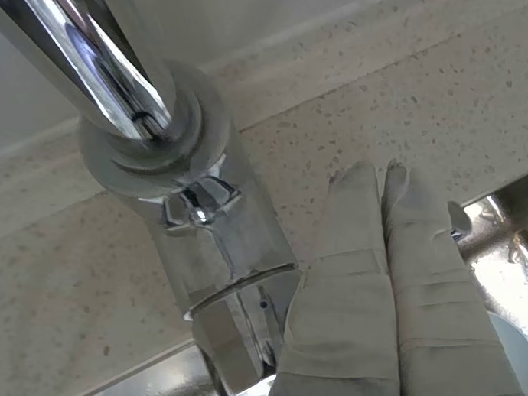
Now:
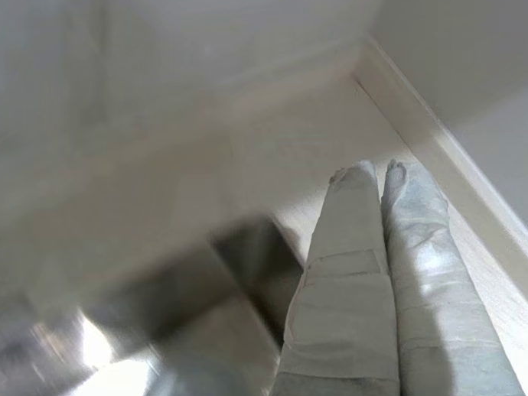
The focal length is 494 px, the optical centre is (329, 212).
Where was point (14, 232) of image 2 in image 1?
[279, 102]
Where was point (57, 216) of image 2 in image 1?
[336, 81]
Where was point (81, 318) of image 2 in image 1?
hidden
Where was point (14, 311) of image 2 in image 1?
[289, 221]
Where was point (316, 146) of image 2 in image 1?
out of view
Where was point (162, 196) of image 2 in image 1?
[483, 56]
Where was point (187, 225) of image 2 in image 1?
[526, 102]
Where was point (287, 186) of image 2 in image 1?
out of view
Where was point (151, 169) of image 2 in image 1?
[464, 13]
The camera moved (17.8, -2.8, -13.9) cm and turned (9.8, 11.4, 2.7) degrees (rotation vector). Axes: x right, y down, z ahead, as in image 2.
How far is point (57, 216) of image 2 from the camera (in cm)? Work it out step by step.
Same point in image 1: (336, 81)
Lens distortion: small
With the camera's turn undone = (336, 81) rotated by (-9.8, -11.4, -2.7) degrees = (234, 169)
Parallax in x = 234 - 57 = 177 px
Pixels from centre = 234 - 329 = -95 px
Depth = (focal length × move right - pixels from centre × move ahead) / parallax = (494 × 17.8 - (-95) × (-13.9)) / 177 = (8793.2 - 1320.5) / 177 = 7472.7 / 177 = 42.2 cm
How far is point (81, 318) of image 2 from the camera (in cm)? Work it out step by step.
Same point in image 1: hidden, so can't triangulate
Depth ≈ 40.1 cm
